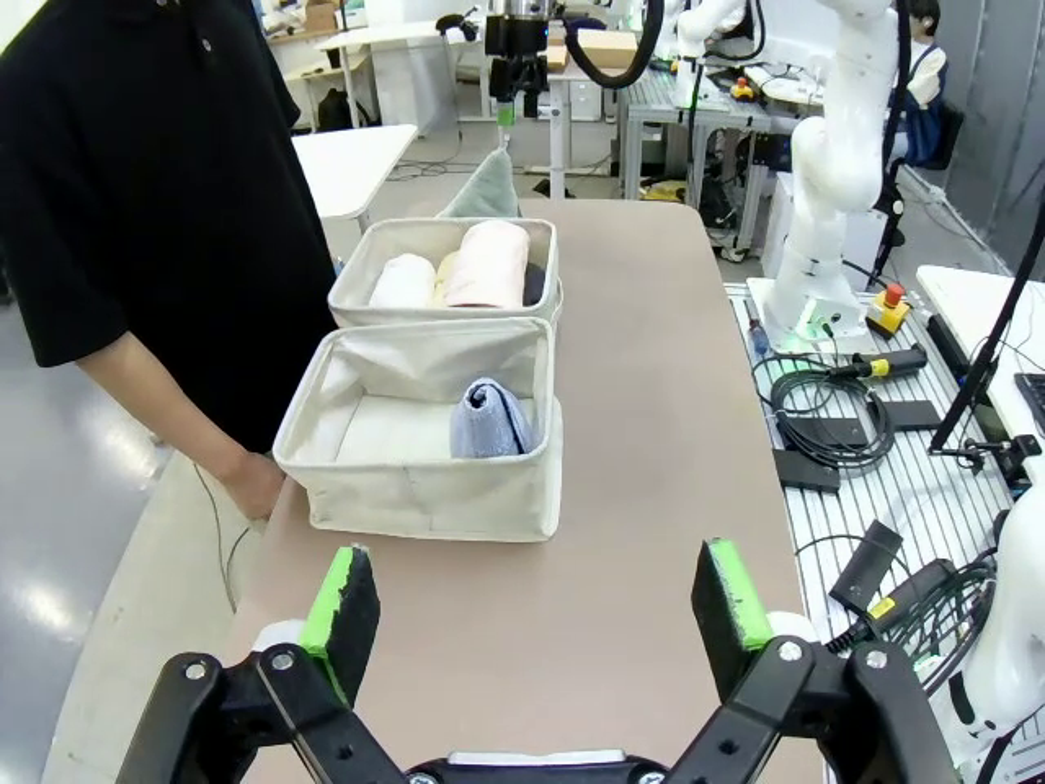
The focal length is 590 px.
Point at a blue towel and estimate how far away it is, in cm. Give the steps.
Location: (492, 418)
Edge pixels: (496, 383), (496, 456)
Span in the image = 456 - 383 = 73 px
Actual span ≈ 6.6 cm
Depth = focal length * actual span / span in the image = 590 * 6.6 / 73 = 53.3 cm
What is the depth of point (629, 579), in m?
0.580
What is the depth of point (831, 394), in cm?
93.9
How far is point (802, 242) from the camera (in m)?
0.942
